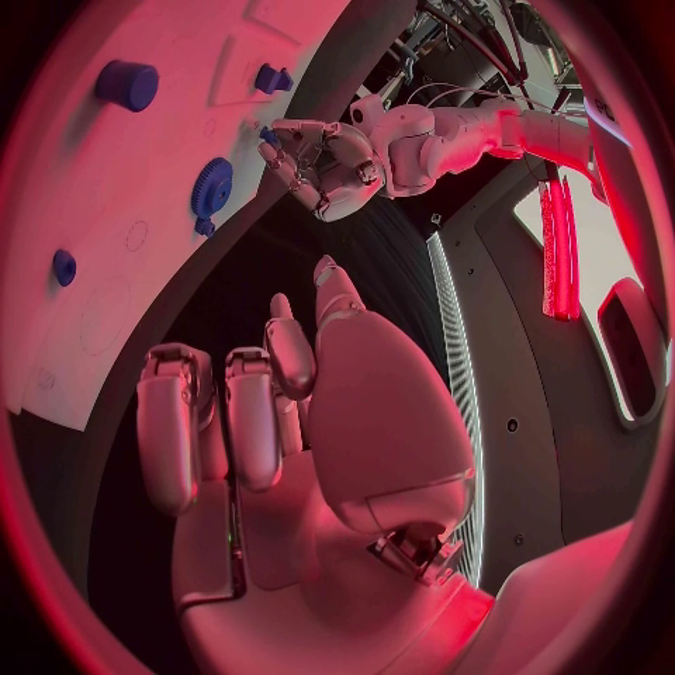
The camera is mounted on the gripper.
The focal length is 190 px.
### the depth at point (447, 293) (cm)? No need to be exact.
214 cm

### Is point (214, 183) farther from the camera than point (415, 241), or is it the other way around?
point (415, 241)

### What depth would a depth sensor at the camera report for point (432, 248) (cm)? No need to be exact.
264 cm

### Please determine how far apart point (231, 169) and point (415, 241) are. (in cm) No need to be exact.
270 cm

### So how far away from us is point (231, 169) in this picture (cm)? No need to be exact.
17 cm

